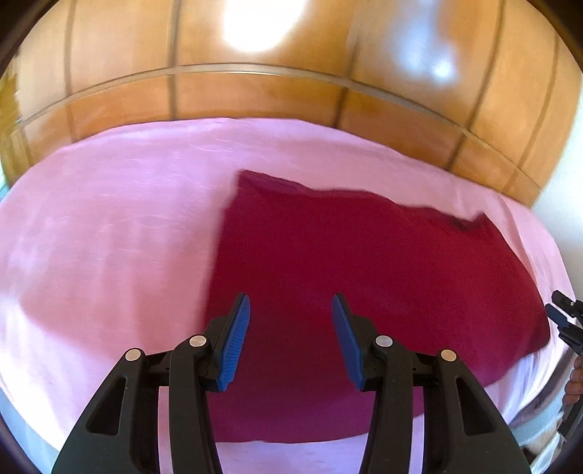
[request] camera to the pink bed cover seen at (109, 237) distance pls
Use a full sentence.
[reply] From where the picture was taken, the pink bed cover seen at (109, 237) is about 18.5 centimetres away.
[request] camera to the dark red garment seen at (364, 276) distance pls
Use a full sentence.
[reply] From where the picture was taken, the dark red garment seen at (364, 276) is about 19.3 centimetres away.
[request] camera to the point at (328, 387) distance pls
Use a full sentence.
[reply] From where the picture was taken, the point at (328, 387) is about 13.3 centimetres away.
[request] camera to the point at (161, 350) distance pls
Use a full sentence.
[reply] From where the picture was taken, the point at (161, 350) is about 13.1 centimetres away.
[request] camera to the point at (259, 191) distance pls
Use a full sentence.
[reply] From where the picture was taken, the point at (259, 191) is about 23.6 centimetres away.
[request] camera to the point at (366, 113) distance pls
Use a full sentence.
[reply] From where the picture was taken, the point at (366, 113) is about 44.2 centimetres away.
